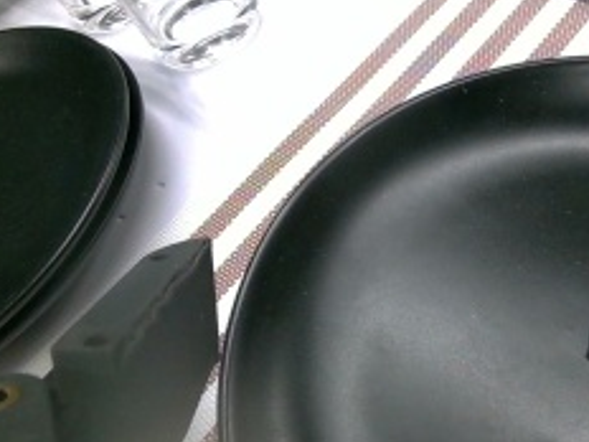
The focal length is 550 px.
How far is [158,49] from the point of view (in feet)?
0.99

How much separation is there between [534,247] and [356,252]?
60 millimetres

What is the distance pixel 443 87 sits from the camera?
201 mm

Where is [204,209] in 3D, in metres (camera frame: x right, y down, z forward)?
(-0.038, -0.005, 0.244)

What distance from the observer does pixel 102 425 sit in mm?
68

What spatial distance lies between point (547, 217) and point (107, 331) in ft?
0.51

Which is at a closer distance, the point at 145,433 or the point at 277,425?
the point at 145,433

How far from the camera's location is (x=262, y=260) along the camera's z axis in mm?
184

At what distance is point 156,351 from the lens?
0.248 feet

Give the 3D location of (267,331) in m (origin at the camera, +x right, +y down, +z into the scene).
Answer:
(-0.008, 0.035, 0.175)

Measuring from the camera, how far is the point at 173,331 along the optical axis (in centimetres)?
8.1

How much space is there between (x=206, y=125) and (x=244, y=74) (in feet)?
0.12

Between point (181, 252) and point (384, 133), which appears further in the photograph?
point (384, 133)

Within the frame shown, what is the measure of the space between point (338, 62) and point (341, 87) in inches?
0.72

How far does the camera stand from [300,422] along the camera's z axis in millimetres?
162

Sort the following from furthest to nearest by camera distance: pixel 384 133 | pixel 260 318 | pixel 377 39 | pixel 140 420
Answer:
pixel 377 39 → pixel 384 133 → pixel 260 318 → pixel 140 420

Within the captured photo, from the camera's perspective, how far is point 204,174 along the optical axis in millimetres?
256

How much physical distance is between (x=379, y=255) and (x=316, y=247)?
2.2 centimetres

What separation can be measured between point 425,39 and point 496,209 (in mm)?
110

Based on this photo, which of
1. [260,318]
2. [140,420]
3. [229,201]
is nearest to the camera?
[140,420]

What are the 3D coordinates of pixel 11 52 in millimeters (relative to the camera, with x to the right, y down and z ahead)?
(-148, -89, 311)

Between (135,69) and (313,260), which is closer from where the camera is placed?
(313,260)

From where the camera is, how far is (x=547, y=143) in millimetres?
191
